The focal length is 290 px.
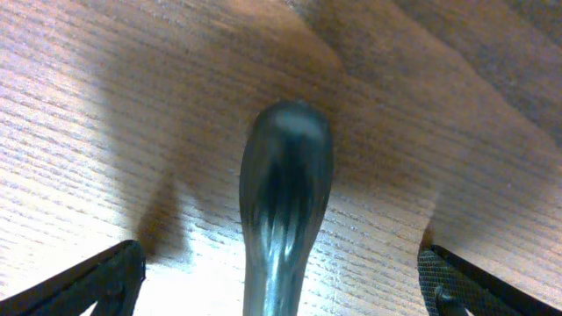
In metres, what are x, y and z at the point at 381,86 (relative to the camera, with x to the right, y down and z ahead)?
(0.027, -0.019, 0.077)

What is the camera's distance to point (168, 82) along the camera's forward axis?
0.078 meters

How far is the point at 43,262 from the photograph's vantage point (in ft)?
0.332

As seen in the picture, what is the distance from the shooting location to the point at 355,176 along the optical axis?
0.086 m

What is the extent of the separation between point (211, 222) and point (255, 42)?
5.7cm

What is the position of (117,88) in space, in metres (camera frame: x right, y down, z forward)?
(-0.046, -0.020, 0.079)

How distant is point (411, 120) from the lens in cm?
8.0

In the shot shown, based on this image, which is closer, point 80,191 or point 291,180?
point 291,180

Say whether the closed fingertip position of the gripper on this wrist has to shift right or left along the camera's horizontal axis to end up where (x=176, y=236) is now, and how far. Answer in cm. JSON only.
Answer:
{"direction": "left", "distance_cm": 3.5}

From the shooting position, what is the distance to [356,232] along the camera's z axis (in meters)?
0.093

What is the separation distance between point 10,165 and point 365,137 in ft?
0.358

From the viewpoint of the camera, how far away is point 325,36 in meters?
0.073

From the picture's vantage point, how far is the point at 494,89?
76 millimetres

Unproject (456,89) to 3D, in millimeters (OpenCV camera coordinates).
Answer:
(47, -19, 76)

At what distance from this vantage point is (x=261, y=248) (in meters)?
0.076

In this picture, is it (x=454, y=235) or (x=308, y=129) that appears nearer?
(x=308, y=129)

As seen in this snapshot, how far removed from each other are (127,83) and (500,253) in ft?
0.422

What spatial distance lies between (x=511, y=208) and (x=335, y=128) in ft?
0.206

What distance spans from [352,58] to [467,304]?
0.228ft

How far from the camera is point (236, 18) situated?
0.072m

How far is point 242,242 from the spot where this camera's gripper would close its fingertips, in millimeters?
14

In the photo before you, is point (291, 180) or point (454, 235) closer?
point (291, 180)

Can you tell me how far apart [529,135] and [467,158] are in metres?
0.018

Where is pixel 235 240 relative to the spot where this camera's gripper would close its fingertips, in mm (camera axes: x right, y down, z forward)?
(-15, -6, 1)
